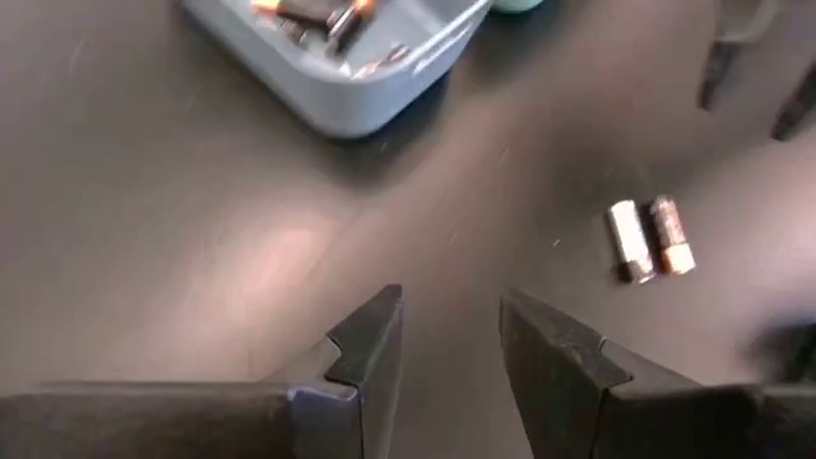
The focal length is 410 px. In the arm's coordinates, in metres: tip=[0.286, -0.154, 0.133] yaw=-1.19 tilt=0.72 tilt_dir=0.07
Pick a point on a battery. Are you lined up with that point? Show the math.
Battery: pixel (625, 218)
Going straight down, the gripper lands at: (372, 342)
Gap right in the picture: about 0.158 m
Gap up in the picture: about 0.078 m
Picture right, in the arm's axes = (cos(yaw), sin(yaw)) = (cos(-1.19), sin(-1.19)) = (0.372, -0.928)
Picture up, in the arm's axes = (-sin(yaw), cos(yaw)) = (0.928, 0.372)
Move = gap right * picture right + gap up * picture up = 0.158 * (0.372, -0.928) + 0.078 * (0.928, 0.372) = (0.131, -0.118) m
Goal = tip + move = (0.286, -0.154) + (0.131, -0.118) = (0.417, -0.272) m
Distance to move = sqrt(0.131^2 + (-0.118)^2) = 0.176 m
Lined up (within 0.02 m)? 0.176 >= 0.02, so no
